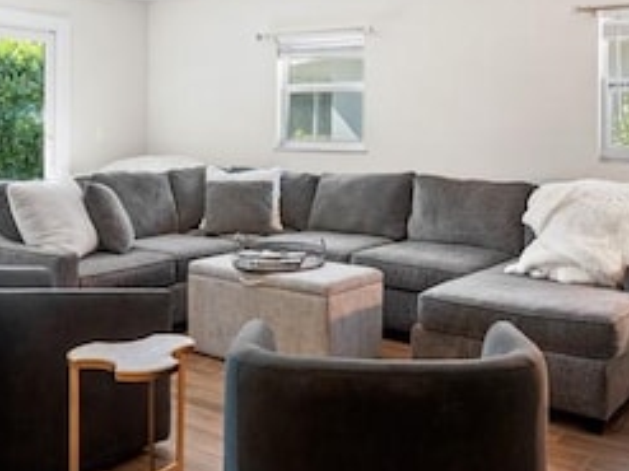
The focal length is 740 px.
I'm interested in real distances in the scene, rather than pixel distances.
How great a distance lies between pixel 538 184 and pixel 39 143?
12.8 ft

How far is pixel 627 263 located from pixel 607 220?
0.79 ft

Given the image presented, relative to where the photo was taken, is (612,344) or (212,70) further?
(212,70)

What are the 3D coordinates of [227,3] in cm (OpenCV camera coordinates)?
(-71, -195, 606)

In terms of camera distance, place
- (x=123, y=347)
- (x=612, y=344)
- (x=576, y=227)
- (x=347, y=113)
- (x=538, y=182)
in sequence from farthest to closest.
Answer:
1. (x=347, y=113)
2. (x=538, y=182)
3. (x=576, y=227)
4. (x=612, y=344)
5. (x=123, y=347)

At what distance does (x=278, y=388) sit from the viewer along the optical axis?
157 cm

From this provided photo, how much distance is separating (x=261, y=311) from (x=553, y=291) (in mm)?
1397

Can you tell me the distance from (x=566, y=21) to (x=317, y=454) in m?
3.68

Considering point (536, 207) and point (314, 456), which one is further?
point (536, 207)

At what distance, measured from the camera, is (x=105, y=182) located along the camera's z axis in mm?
5004

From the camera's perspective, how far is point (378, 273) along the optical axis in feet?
12.5

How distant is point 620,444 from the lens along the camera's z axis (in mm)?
2943

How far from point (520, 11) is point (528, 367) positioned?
3563mm

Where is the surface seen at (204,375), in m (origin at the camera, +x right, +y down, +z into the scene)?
(-0.52, 0.65, 3.76)

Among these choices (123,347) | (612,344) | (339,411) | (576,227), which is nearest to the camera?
(339,411)

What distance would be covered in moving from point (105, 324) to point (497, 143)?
119 inches

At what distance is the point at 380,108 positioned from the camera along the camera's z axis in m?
5.31

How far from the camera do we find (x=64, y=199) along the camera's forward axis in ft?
14.5

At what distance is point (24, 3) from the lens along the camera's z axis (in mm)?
5663

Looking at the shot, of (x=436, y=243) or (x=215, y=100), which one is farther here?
(x=215, y=100)

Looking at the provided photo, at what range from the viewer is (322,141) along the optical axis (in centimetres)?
573

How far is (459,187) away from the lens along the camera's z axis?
465 centimetres

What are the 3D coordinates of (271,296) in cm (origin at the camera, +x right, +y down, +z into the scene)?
(-20, 28, 369)
